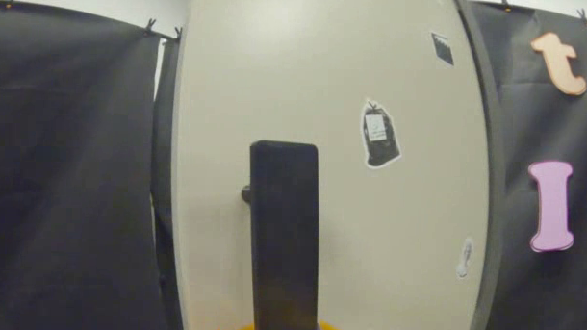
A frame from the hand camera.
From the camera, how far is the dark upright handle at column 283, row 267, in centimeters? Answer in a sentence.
Seen from the camera, the dark upright handle at column 283, row 267 lies at a depth of 11.7 cm.
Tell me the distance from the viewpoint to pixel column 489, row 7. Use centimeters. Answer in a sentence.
From the viewpoint of this photo, pixel column 489, row 7 is 84.0 cm away.
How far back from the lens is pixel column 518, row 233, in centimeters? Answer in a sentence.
In this image, the depth of pixel column 518, row 233 is roughly 73.3 cm.
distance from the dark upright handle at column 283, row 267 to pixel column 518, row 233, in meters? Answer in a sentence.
Measured point to point, the dark upright handle at column 283, row 267 and pixel column 518, row 233 are 0.936 m apart.
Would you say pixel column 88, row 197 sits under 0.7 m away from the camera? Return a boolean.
False
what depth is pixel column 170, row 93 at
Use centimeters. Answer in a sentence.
Pixel column 170, row 93 is at a depth of 120.7 cm.
